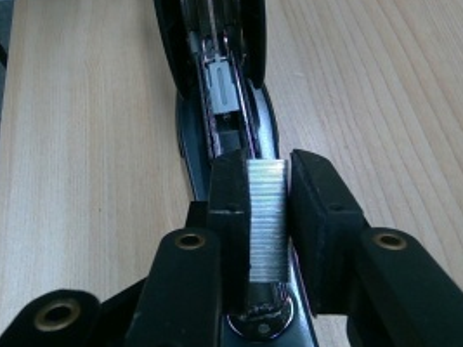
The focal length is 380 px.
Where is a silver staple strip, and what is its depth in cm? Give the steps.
Location: (266, 170)
Edges: (267, 160), (267, 281)
Apparent span = 281 - 160 = 121 px
Real span: about 3.2 cm
Depth = focal length * real span / apparent span = 380 * 3.2 / 121 = 10.0 cm
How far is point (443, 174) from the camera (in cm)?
19.8
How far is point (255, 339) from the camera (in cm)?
15.4
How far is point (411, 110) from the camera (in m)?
0.215
